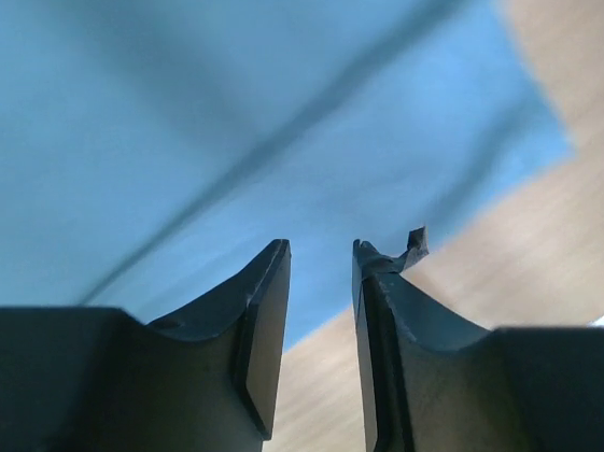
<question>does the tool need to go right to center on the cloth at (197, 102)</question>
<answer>No</answer>
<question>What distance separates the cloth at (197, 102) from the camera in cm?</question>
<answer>20.4cm</answer>
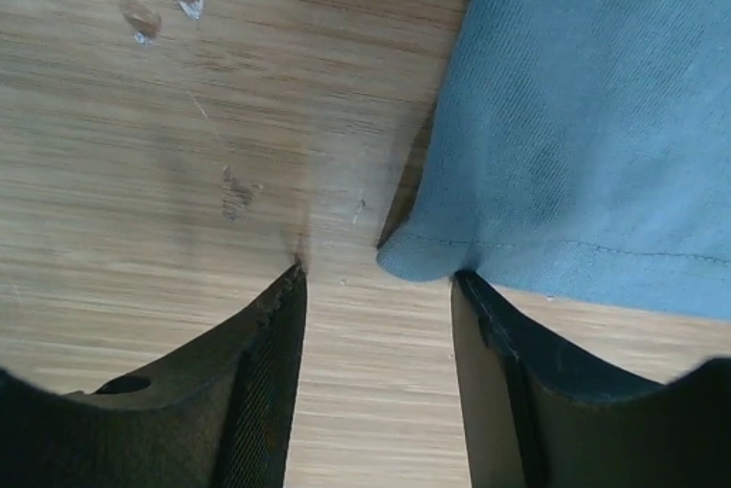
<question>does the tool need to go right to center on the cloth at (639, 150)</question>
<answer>Yes</answer>
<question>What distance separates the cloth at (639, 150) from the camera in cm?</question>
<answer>11.7cm</answer>
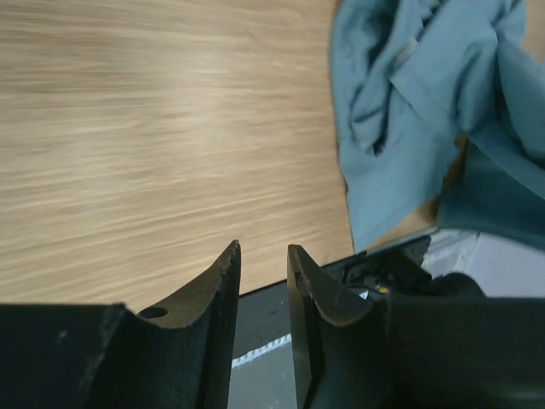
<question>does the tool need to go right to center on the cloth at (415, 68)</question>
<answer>Yes</answer>
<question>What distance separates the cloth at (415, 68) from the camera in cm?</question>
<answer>34.8cm</answer>
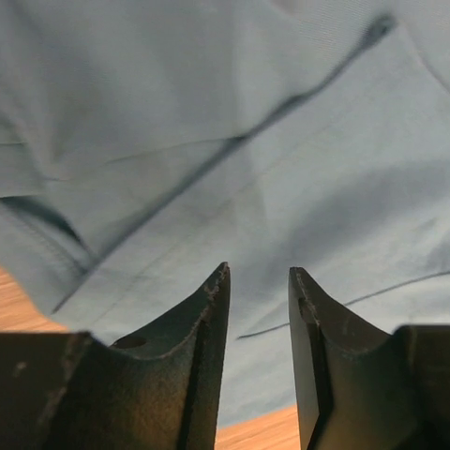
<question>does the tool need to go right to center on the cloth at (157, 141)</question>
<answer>No</answer>
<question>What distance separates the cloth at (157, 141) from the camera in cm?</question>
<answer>14.7cm</answer>
